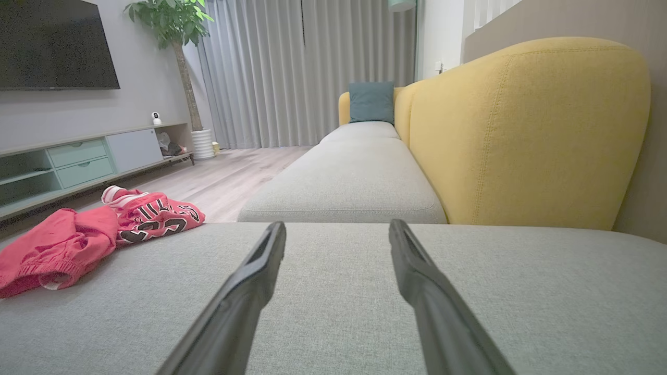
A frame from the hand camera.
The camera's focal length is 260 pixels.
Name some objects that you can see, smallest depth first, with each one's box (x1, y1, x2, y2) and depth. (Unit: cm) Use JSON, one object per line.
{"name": "yellow grey sofa", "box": [0, 40, 667, 375], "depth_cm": 25.4}
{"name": "yellow grey sofa", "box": [239, 38, 650, 230], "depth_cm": 44.7}
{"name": "red jersey", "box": [102, 186, 205, 244], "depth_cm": 48.7}
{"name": "dark teal cushion", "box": [349, 82, 394, 125], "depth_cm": 261.5}
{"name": "green potted tree", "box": [124, 0, 215, 159], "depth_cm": 273.8}
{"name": "grey curtain", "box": [199, 0, 416, 148], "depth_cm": 354.5}

